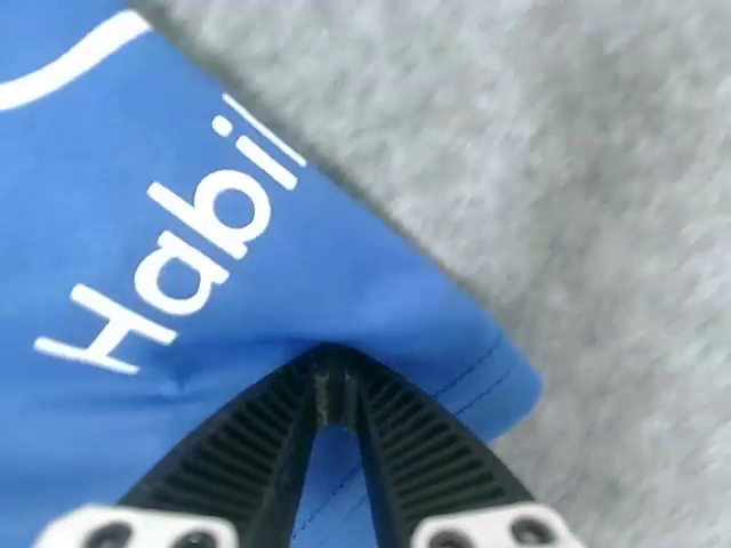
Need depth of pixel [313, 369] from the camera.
Maybe 114 mm.
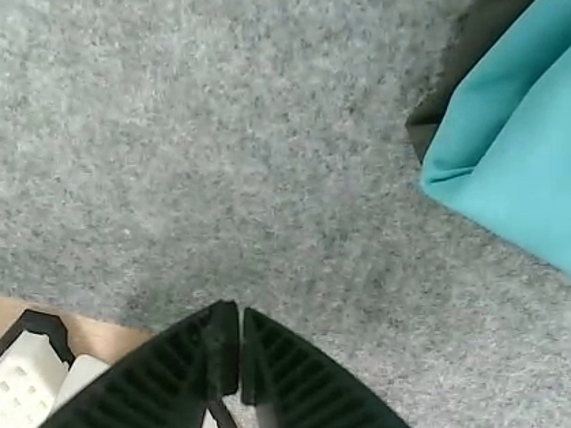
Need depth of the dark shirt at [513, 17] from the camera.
Maybe 161 mm.
